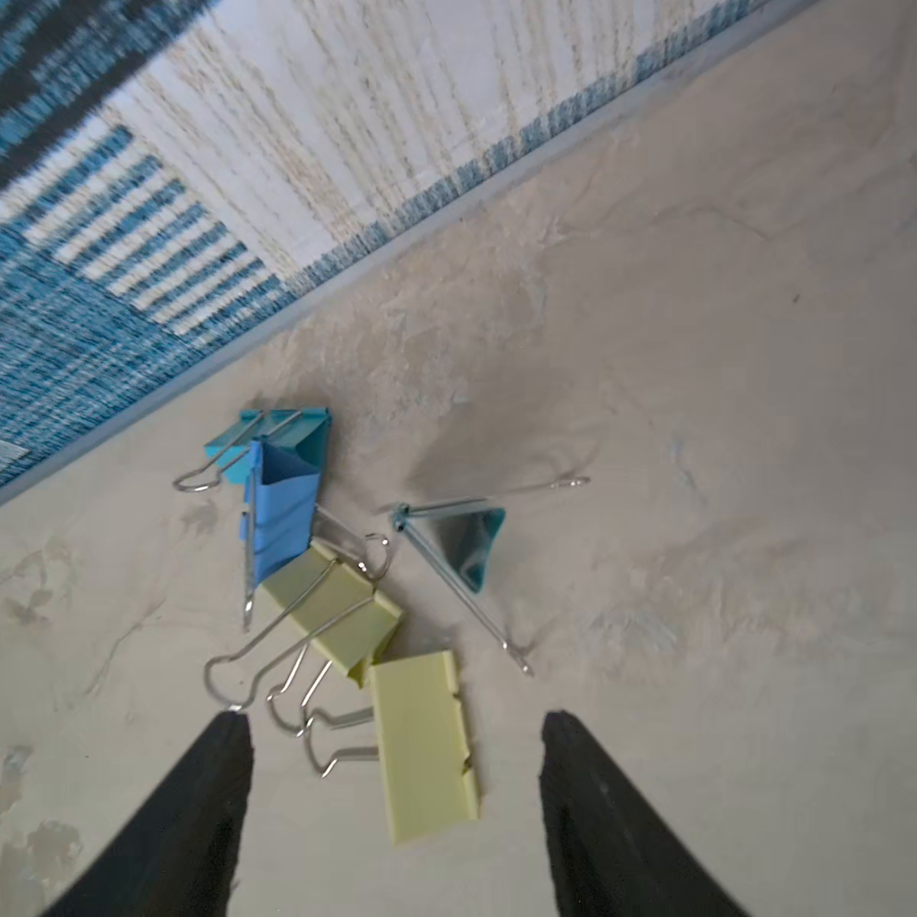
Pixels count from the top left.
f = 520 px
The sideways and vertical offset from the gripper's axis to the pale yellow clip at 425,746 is 0.9 cm to the right and 7.6 cm down.
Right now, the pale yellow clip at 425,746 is 9.5 cm from the gripper tips.
